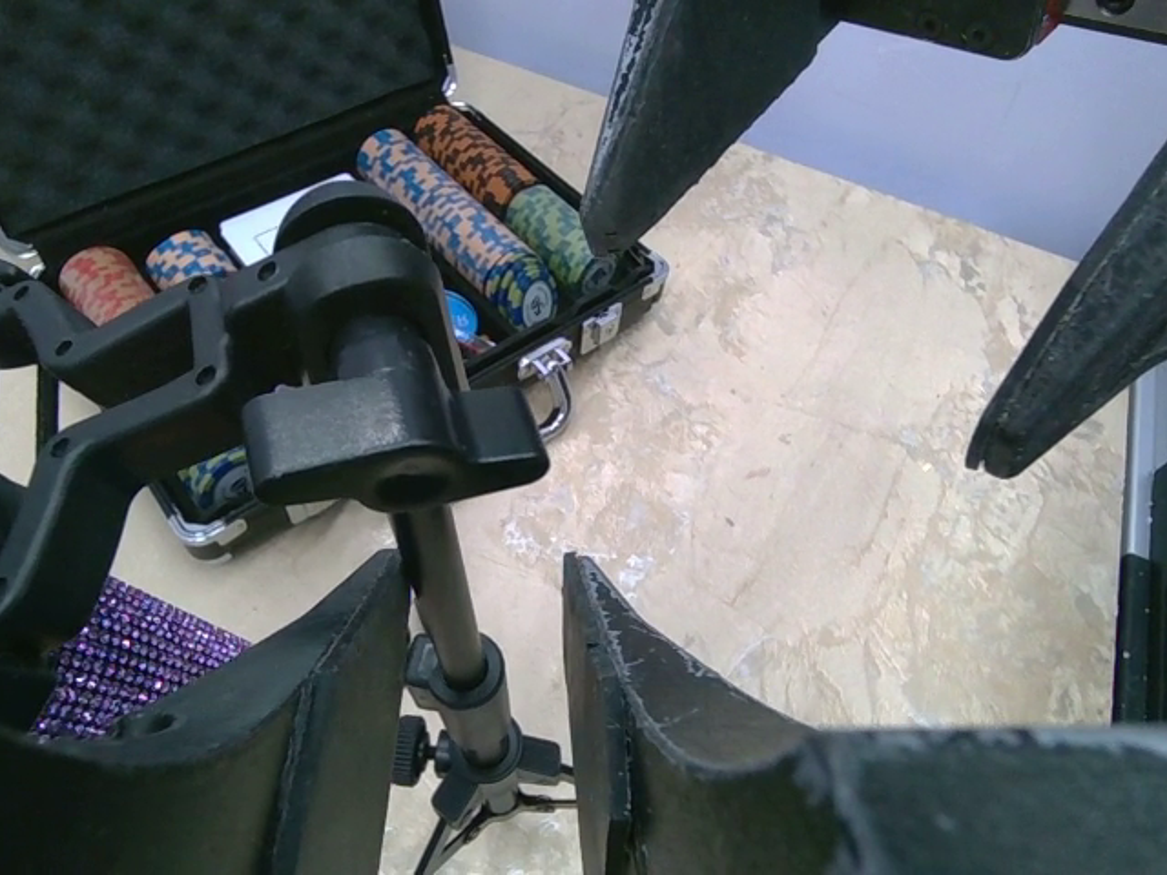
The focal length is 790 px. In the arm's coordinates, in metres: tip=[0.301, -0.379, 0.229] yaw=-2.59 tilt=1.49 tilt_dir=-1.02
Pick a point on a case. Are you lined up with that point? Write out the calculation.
Case: at (135, 117)
Going straight down, the gripper lands at: (488, 812)
Offset right in the image ≈ -0.210 m
Offset up in the image ≈ 0.342 m
Image right, in the arm's axes = (cos(yaw), sin(yaw)) = (cos(-2.59), sin(-2.59)) = (-0.852, -0.524)
Image up, in the arm's axes = (-sin(yaw), cos(yaw)) = (0.524, -0.852)
Move = offset right * image right + offset up * image up = -0.210 * (-0.852, -0.524) + 0.342 * (0.524, -0.852) = (0.358, -0.181) m
Goal = tip + move = (0.301, -0.379) + (0.358, -0.181) = (0.659, -0.560) m
Distance to move = sqrt(0.358^2 + (-0.181)^2) = 0.401 m
Lined up (within 0.02 m)? 0.401 >= 0.02, so no
